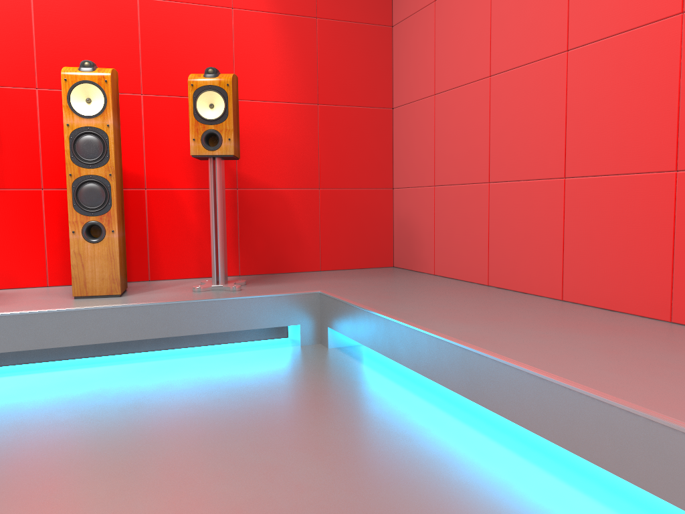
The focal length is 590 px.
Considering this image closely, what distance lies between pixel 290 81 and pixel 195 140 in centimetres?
92

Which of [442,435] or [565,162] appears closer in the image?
[442,435]

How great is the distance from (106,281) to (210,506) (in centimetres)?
163

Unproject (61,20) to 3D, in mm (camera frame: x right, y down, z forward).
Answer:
(-1416, -1190, 2986)

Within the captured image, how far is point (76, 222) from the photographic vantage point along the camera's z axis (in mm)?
2614

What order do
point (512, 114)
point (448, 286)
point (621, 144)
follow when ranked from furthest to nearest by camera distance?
point (448, 286) → point (512, 114) → point (621, 144)

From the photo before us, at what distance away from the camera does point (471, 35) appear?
9.60 feet

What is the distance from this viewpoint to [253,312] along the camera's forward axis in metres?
2.67

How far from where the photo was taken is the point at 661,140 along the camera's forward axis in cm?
198

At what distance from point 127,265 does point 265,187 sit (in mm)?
882

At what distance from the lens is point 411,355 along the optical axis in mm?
1987

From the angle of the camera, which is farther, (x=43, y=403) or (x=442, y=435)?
(x=43, y=403)

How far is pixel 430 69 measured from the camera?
3297mm

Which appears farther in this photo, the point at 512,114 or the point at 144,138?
the point at 144,138

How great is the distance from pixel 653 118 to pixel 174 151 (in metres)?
2.33

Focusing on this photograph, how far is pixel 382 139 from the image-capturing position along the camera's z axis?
3.71 meters

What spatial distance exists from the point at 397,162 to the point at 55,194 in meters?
1.95

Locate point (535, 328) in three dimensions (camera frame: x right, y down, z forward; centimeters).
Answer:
(62, 23, 191)

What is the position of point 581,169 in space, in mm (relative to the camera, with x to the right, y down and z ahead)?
(931, -340, 2308)

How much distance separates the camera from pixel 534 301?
7.98 ft

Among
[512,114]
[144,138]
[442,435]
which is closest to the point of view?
[442,435]

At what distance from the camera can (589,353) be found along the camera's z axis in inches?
62.6

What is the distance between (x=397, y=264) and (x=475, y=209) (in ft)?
3.00
